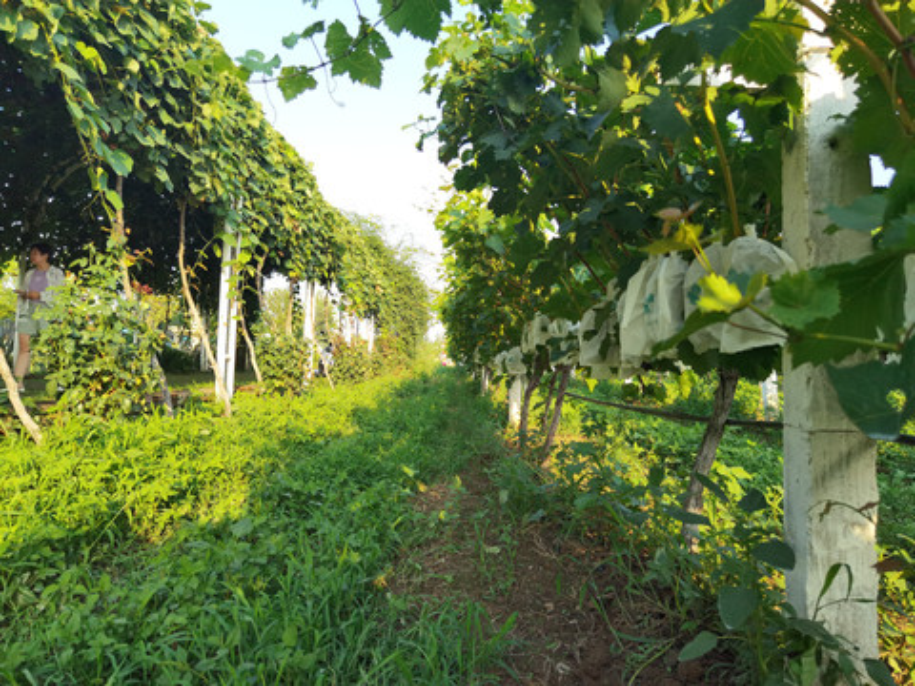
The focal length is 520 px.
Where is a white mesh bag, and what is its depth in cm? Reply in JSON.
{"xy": [746, 319], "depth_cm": 107.4}
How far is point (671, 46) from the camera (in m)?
1.12
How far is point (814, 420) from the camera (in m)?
1.17
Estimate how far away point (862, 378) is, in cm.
85.8
